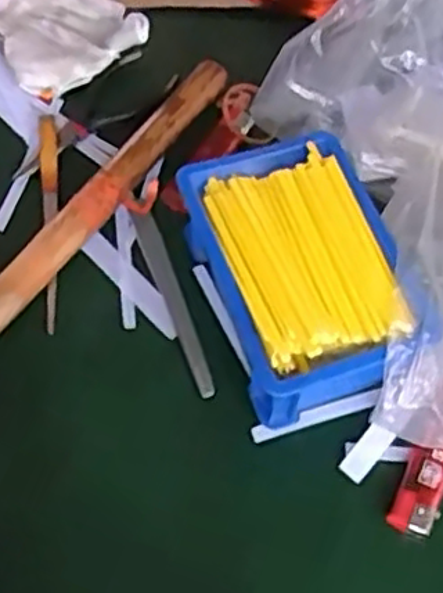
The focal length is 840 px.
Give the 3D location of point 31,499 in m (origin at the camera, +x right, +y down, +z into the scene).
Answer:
(-0.096, 0.102, 0.433)

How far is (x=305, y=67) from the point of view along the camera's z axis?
1.654ft

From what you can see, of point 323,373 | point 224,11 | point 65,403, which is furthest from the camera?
point 224,11

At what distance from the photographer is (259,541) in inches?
16.74

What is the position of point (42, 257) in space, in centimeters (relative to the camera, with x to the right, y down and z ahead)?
(-10.2, -2.3, 48.0)

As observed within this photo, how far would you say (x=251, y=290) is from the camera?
43.0 cm

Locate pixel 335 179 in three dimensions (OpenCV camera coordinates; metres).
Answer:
(0.065, -0.066, 0.469)

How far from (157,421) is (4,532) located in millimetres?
92

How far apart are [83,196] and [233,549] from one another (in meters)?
0.219

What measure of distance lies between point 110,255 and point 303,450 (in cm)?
16.4

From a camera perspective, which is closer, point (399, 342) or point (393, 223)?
point (399, 342)

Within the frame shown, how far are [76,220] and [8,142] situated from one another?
0.099m

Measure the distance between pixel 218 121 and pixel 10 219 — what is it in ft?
0.483

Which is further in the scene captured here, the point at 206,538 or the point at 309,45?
the point at 309,45

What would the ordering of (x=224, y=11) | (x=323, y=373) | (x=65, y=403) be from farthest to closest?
1. (x=224, y=11)
2. (x=65, y=403)
3. (x=323, y=373)

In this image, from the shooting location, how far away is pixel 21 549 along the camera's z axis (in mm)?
420

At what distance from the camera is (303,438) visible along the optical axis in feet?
1.457

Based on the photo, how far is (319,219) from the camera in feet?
1.500

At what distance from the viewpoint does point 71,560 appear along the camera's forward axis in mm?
418

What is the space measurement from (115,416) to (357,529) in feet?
0.455

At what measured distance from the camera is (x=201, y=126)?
0.553 meters

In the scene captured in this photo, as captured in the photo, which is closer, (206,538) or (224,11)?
(206,538)

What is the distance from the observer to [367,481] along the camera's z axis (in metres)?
0.435
